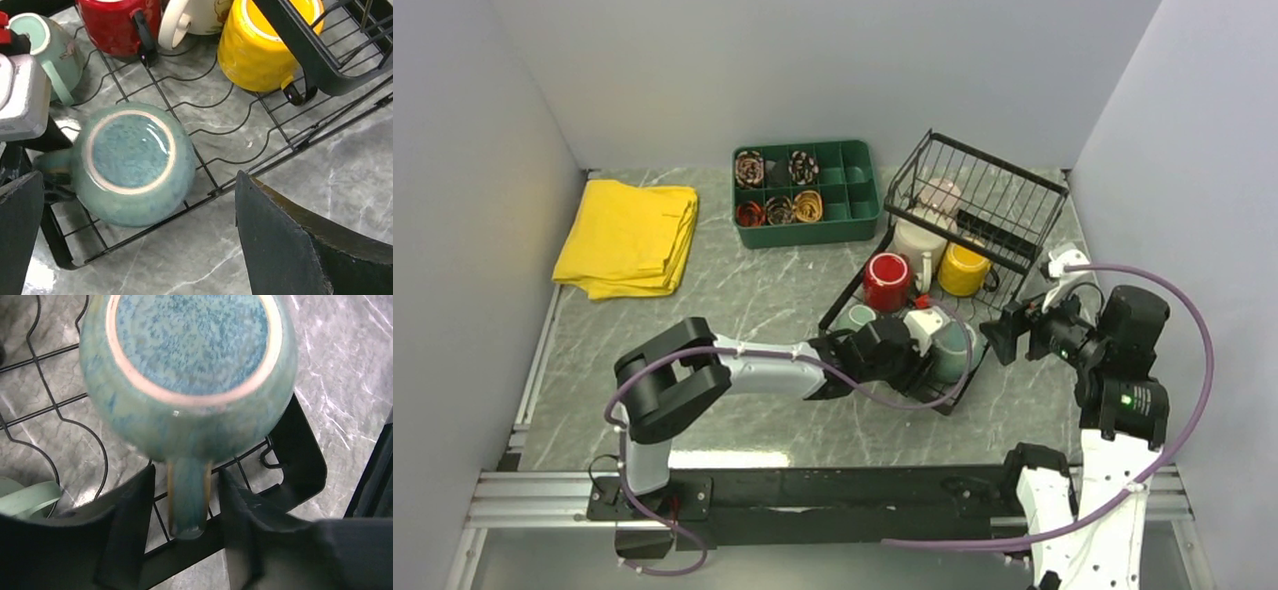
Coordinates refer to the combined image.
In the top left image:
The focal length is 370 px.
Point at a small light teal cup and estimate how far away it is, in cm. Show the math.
Pixel: (54, 53)
Opposite edges: (30, 12), (74, 89)
Apparent size = √((74 - 30)² + (89 - 12)²) = 89 px
Real size ≈ 8.9 cm
Depth = focal length · real size / apparent size = 370 · 8.9 / 89 = 37.0 cm
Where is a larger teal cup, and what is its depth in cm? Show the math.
Pixel: (135, 162)
Opposite edges: (82, 204), (181, 124)
Apparent size = √((181 - 82)² + (204 - 124)²) = 127 px
Real size ≈ 10.4 cm
Depth = focal length · real size / apparent size = 370 · 10.4 / 127 = 30.3 cm
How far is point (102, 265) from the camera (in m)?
0.379
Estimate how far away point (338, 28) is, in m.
0.434
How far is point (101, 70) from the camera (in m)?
0.443
